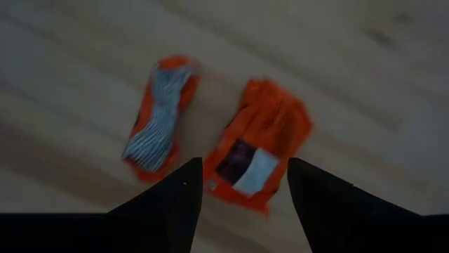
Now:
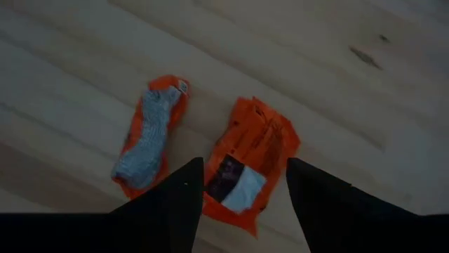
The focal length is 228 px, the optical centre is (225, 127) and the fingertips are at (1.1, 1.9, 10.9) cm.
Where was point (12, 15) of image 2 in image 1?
out of view
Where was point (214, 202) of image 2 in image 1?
[225, 184]
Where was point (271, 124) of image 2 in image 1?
[282, 106]
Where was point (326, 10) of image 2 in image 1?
out of view
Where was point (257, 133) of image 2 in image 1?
[267, 115]
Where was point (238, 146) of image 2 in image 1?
[248, 129]
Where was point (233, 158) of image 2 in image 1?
[243, 141]
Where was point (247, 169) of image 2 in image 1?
[258, 152]
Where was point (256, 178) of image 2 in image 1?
[268, 161]
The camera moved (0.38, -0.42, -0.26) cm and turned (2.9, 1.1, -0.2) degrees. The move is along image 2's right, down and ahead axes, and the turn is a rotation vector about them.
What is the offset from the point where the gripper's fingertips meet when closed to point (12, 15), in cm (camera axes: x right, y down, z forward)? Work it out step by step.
In image 1: out of view, so can't triangulate
Depth by eye ~ 15.3 cm
Right of the camera ~ -14.5 cm
Down from the camera ~ -7.6 cm
From the fingertips = (right, down, depth) - fingertips = (-14.5, -7.6, 15.3) - (1.1, 1.9, 10.9) = (-15.6, -9.5, 4.4) cm
Between the fingers? no
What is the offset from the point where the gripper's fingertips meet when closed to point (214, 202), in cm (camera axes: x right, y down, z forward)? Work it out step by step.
In image 1: (225, 184)
Lens distortion: small
With the camera's turn undone = (225, 184) rotated by (-2.9, -1.1, 0.2) degrees = (220, 196)
Shift in x = 220 - 214 = 6 px, too small to triangulate
Depth by eye ~ 12.9 cm
Right of the camera = (x - centre x) * depth / focal length = (214 - 225) * 12.9 / 228 = -0.6 cm
Down from the camera = (y - centre y) * depth / focal length = (202 - 127) * 12.9 / 228 = 4.2 cm
From the fingertips = (right, down, depth) - fingertips = (-0.6, 4.2, 12.9) - (1.1, 1.9, 10.9) = (-1.7, 2.3, 2.0) cm
Between the fingers? no
